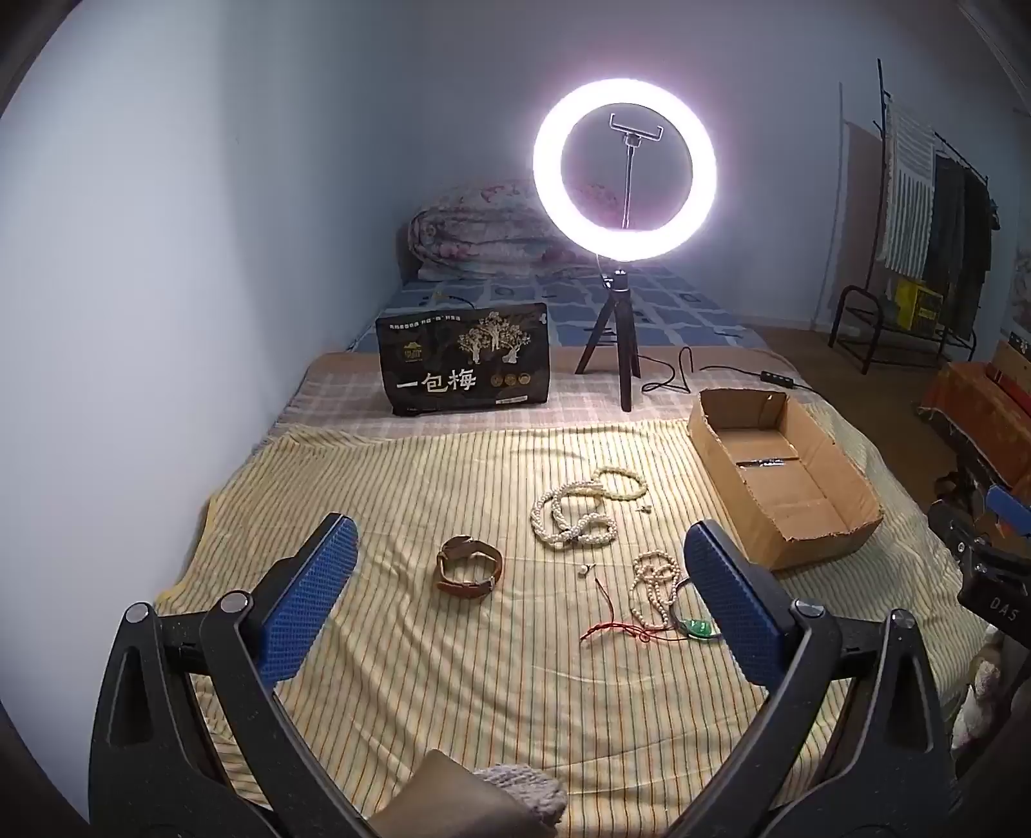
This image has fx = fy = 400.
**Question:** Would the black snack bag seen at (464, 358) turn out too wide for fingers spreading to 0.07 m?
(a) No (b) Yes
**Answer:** (b) Yes

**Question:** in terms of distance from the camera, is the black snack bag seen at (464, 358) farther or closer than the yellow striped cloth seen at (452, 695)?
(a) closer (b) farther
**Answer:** (b) farther

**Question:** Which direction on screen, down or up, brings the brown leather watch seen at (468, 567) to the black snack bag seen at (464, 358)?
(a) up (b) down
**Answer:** (a) up

